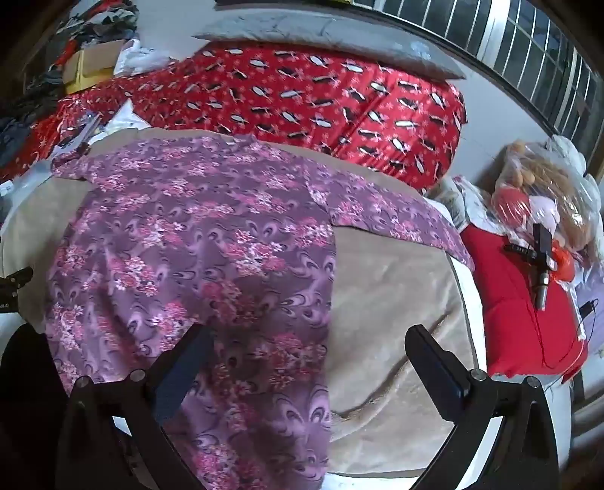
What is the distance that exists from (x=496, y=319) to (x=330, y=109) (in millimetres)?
609

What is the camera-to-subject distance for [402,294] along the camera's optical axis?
28.0 centimetres

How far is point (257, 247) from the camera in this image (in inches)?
11.18

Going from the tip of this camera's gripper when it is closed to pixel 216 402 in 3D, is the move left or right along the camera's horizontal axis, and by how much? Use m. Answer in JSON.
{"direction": "left", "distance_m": 0.074}

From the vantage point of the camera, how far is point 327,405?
0.176 m

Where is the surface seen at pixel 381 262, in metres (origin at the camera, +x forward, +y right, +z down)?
(0.313, 0.106, 0.006)

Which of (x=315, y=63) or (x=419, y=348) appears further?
(x=315, y=63)

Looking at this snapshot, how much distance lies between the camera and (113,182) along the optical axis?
0.951 feet

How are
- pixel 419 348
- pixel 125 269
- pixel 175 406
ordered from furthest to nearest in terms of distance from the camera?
1. pixel 125 269
2. pixel 419 348
3. pixel 175 406

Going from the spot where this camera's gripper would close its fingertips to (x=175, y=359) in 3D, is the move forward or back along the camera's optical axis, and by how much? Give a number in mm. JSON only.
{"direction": "back", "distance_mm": 58}

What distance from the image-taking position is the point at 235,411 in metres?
0.150

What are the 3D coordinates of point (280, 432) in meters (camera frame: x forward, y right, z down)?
(0.159, -0.022, 0.152)

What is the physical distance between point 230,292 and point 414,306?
0.224 meters

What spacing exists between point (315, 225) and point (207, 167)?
9.08 inches

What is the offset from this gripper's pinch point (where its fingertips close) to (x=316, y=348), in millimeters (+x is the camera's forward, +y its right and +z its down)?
(87, 9, 52)

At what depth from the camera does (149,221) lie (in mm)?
262

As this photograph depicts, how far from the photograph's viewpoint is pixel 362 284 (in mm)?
283

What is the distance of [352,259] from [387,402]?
0.614 ft

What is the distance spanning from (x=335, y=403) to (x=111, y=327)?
221 mm

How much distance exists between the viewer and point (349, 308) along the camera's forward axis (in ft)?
0.845

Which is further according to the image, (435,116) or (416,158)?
(416,158)

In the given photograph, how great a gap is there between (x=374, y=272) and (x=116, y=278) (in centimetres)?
32.0

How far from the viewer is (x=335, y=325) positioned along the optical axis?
24.2cm

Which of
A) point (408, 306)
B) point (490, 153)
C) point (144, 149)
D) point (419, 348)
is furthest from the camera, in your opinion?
point (490, 153)

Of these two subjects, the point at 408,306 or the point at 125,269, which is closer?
the point at 125,269

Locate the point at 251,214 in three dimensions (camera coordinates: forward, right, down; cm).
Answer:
(31.2, -7.6, -6.1)

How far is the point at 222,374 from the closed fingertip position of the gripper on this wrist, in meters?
0.101
